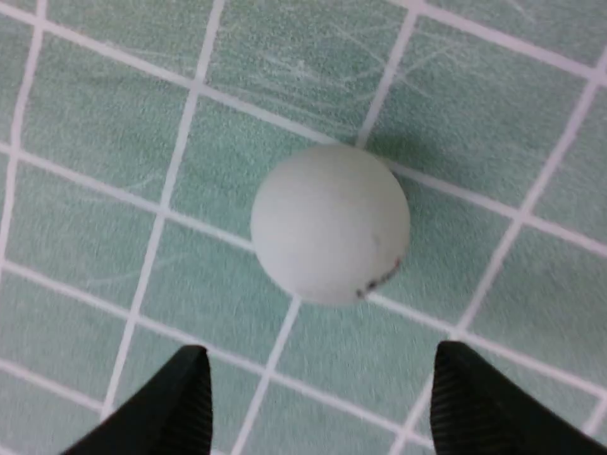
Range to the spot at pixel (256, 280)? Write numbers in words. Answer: eighteen centimetres
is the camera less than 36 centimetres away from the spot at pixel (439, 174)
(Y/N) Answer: Y
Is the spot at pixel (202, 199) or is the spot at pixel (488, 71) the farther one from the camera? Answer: the spot at pixel (202, 199)
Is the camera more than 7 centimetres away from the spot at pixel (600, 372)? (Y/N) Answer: Y
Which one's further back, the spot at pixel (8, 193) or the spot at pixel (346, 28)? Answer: the spot at pixel (8, 193)
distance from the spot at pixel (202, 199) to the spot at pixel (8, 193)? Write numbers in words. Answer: six centimetres
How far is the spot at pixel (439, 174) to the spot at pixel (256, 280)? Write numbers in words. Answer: six centimetres
